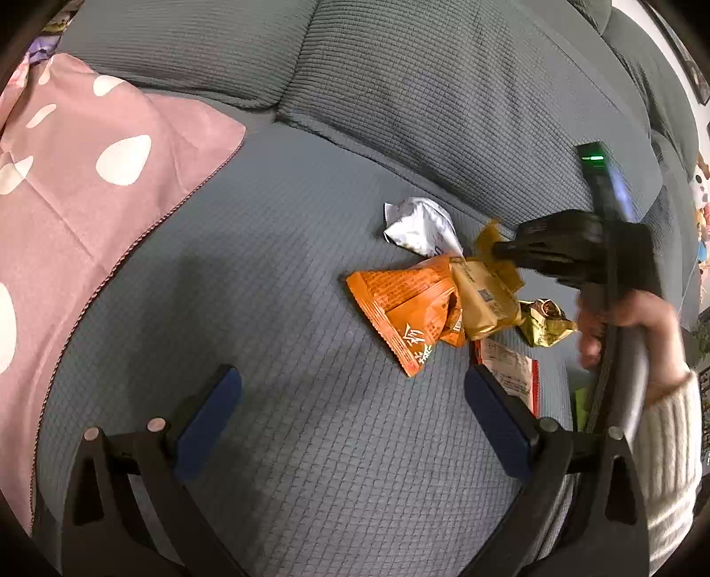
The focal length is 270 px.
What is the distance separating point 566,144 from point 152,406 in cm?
51.4

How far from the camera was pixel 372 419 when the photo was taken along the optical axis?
167 mm

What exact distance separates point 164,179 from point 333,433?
0.250m

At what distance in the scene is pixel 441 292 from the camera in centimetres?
17.7

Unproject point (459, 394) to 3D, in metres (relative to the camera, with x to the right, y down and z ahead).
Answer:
(0.085, 0.085, 0.200)

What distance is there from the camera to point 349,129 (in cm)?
31.9

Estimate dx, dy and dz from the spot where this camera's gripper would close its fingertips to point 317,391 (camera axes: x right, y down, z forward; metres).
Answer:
(-0.024, 0.030, 0.034)

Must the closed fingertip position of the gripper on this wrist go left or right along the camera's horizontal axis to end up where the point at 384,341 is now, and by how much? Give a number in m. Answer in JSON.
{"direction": "right", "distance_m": 0.022}

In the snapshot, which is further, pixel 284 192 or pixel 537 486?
pixel 284 192

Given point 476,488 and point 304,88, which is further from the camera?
point 304,88

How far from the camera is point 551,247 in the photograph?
16.1 centimetres

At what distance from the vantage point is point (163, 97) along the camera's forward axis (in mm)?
226

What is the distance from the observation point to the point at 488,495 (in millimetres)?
157

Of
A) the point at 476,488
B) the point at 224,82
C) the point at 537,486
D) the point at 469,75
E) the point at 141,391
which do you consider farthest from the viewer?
the point at 224,82

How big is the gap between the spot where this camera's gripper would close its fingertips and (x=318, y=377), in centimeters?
5.1

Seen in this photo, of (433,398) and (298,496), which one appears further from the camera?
(433,398)

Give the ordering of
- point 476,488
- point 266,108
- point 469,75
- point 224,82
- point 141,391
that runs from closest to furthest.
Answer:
point 141,391
point 476,488
point 469,75
point 224,82
point 266,108

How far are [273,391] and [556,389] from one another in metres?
0.319

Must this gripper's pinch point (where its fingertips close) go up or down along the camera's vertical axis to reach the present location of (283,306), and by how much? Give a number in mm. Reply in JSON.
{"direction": "up", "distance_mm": 23}

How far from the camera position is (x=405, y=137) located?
1.003 feet

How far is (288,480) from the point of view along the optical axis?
128 mm

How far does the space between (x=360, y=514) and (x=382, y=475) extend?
31 millimetres

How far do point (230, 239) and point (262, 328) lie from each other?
0.081 metres

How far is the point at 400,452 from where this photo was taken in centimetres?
16.0

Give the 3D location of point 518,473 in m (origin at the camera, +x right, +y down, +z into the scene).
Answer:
(0.052, 0.058, 0.060)

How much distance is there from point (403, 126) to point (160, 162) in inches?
11.05

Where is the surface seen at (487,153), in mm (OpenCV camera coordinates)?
(172, -177, 291)
